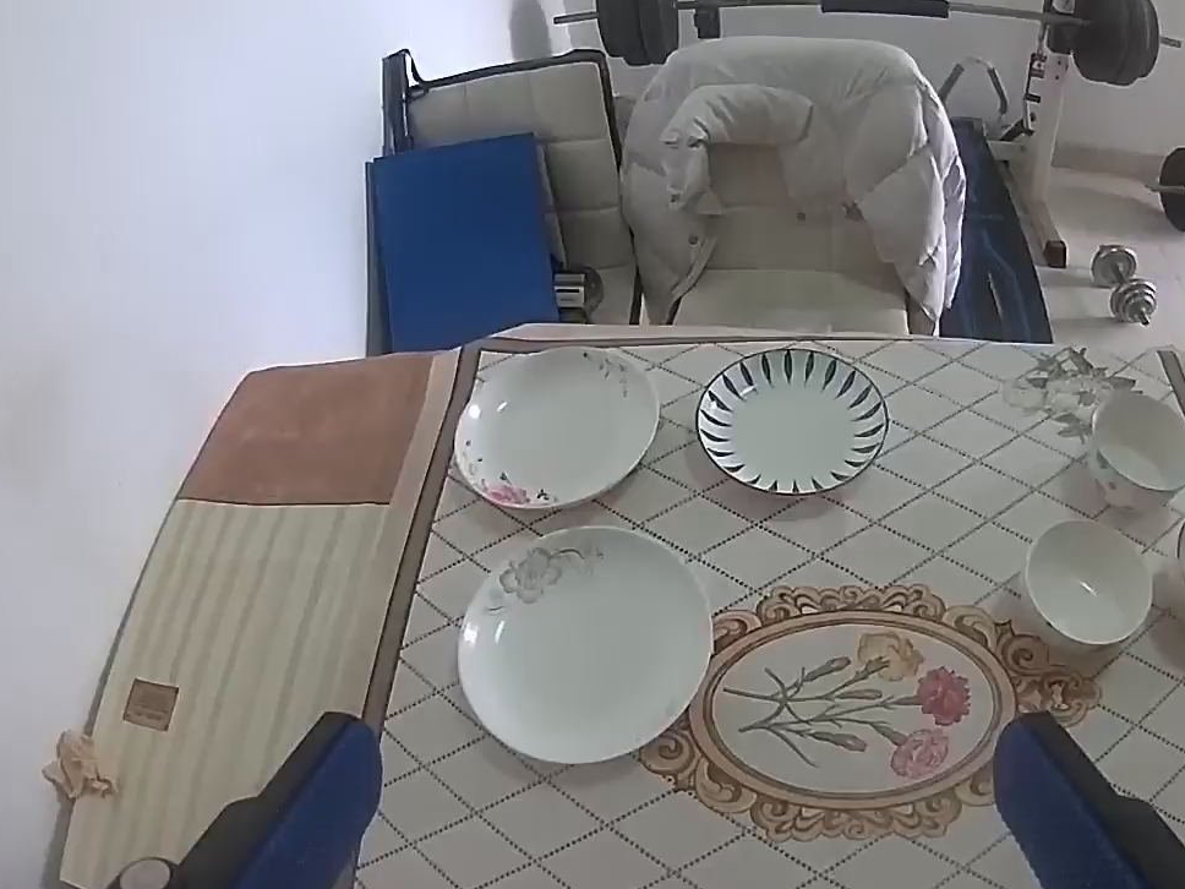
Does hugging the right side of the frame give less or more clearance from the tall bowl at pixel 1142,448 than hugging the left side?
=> Less
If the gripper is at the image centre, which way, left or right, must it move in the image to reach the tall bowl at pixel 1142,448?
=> Right
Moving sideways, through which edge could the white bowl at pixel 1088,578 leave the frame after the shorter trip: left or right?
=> Right
